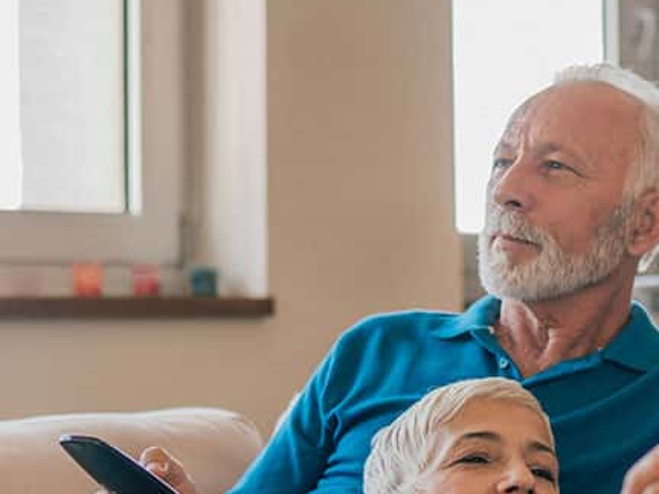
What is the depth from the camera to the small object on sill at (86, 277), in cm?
350.0
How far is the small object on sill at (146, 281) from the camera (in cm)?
357.0
